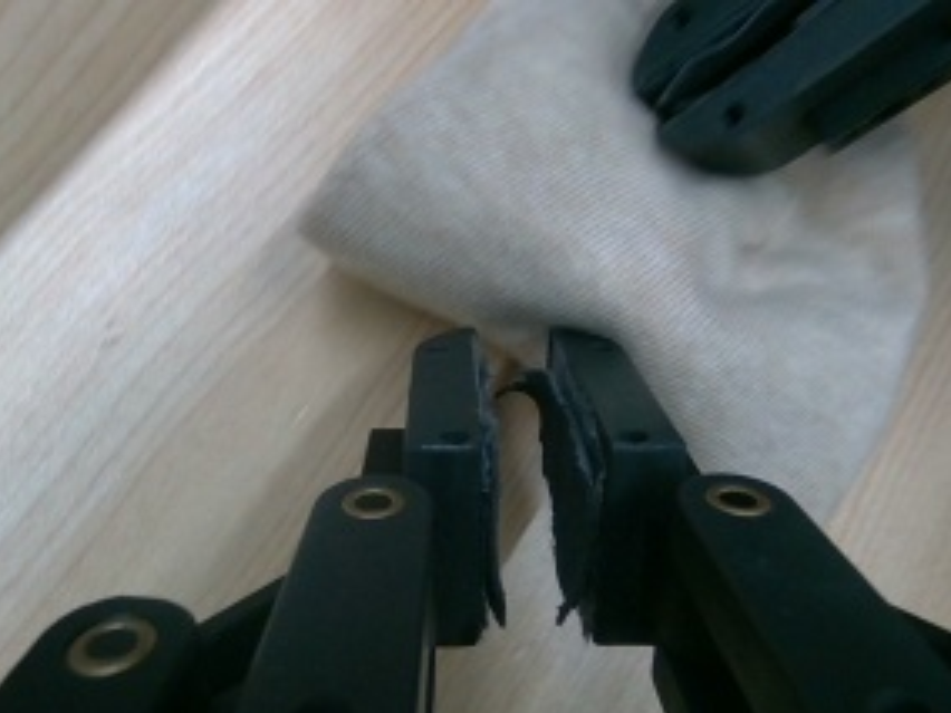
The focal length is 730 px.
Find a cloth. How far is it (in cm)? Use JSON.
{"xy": [507, 209], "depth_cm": 9.3}
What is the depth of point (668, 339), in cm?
9.1
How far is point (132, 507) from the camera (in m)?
0.11
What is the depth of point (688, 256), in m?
0.10
